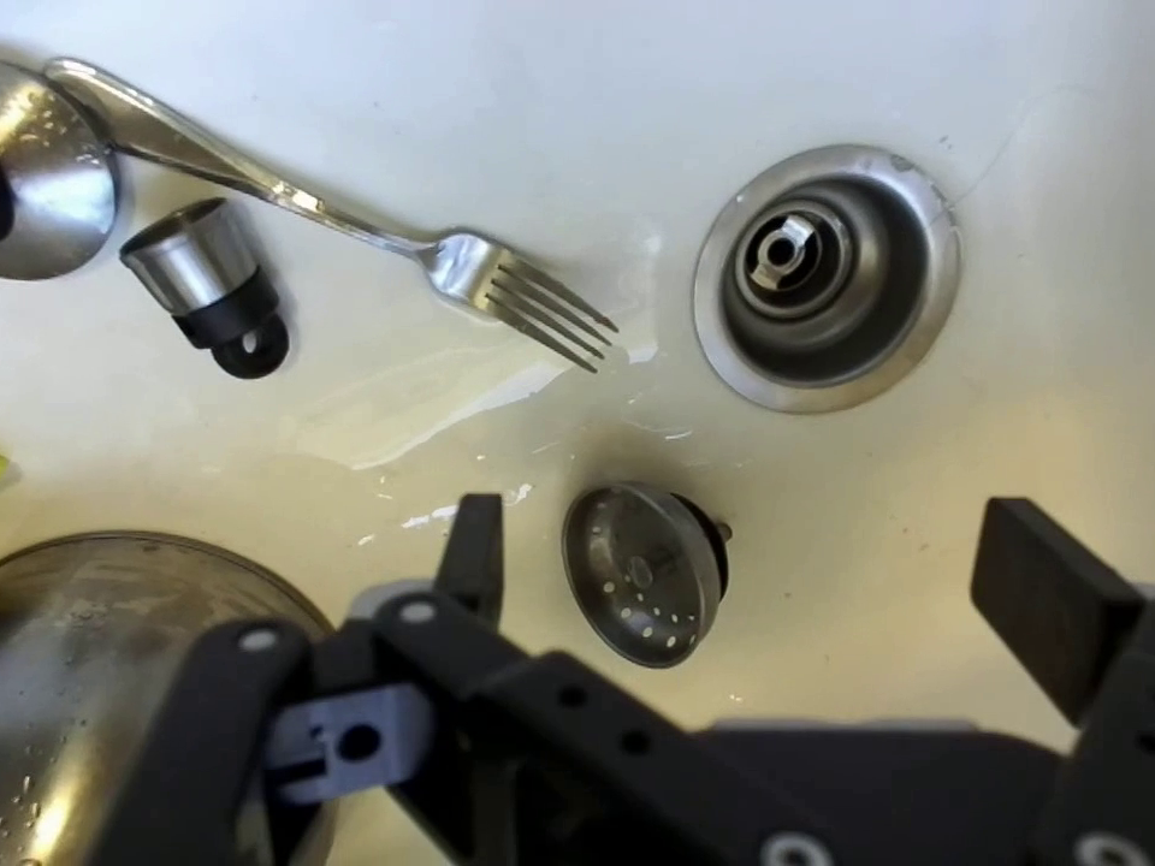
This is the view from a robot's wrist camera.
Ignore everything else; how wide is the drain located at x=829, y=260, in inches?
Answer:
About 4.4 inches, judging by the image.
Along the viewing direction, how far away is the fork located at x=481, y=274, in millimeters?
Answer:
It's 330 millimeters away.
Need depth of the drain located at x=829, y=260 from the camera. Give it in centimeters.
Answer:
Around 35.9 centimeters.
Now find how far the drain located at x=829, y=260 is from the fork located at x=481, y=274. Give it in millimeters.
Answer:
That's roughly 142 millimeters.
